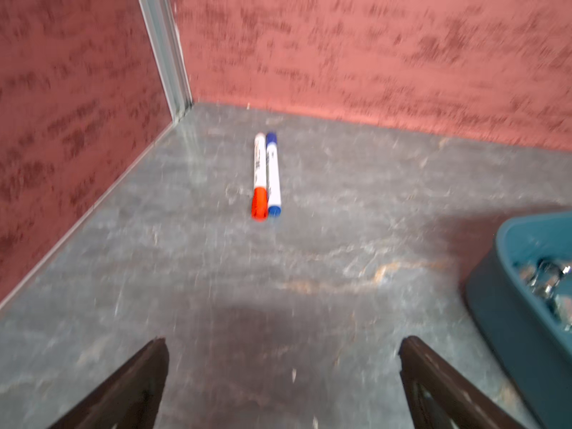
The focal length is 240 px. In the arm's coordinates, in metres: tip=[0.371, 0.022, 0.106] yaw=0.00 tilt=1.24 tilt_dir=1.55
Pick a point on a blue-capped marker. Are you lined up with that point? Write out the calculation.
Blue-capped marker: at (273, 174)
Going straight down, the gripper lands at: (275, 398)
Offset right in the picture ≈ -0.008 m
Offset up in the picture ≈ 0.207 m
Picture right, in the arm's axes = (cos(yaw), sin(yaw)) = (cos(0.00), sin(0.00)) = (1.000, 0.000)
Picture up, in the arm's axes = (-sin(yaw), cos(yaw)) = (0.000, 1.000)
Move = offset right × picture right + offset up × picture up = -0.008 × (1.000, 0.000) + 0.207 × (0.000, 1.000) = (-0.008, 0.207) m
New position = tip + move = (0.371, 0.022) + (-0.008, 0.207) = (0.363, 0.229) m
Distance to move = √((-0.008)² + 0.207²) = 0.207 m
Lined up (within 0.02 m)? 0.207 ≥ 0.02, so no
